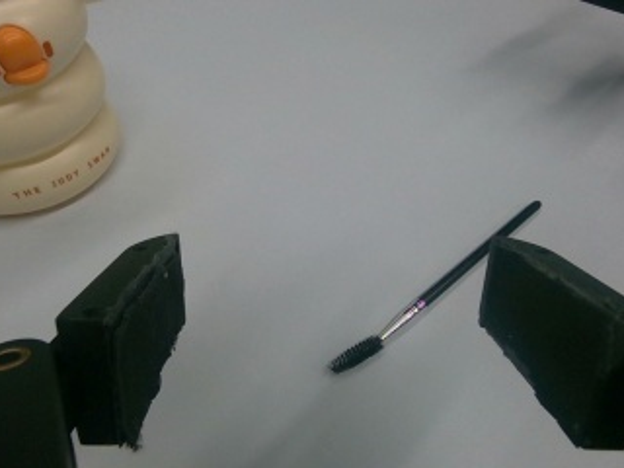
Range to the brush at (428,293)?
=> Around 220 mm.
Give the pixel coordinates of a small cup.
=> There isn't a small cup in this view.
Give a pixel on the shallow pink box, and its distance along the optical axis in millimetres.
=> The camera can't see the shallow pink box from here.
